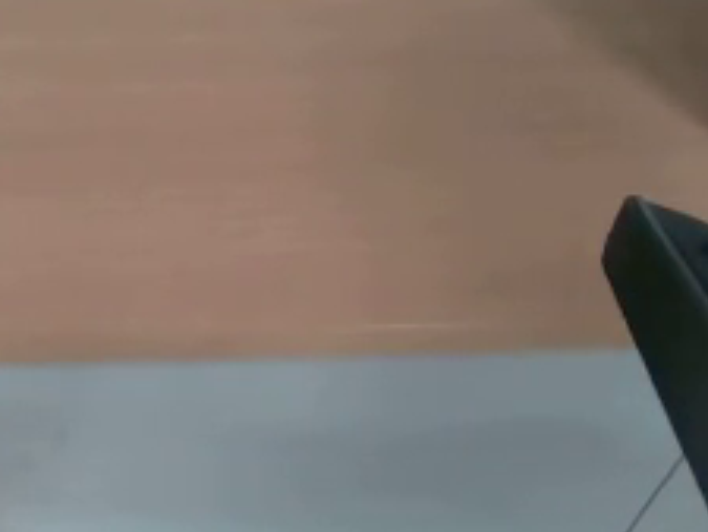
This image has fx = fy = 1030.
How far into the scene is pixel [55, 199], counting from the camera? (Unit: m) 0.432 metres.
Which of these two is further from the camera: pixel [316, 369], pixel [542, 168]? Pixel [542, 168], it's more distant.
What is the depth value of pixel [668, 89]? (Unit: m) Roughly 0.549 metres.
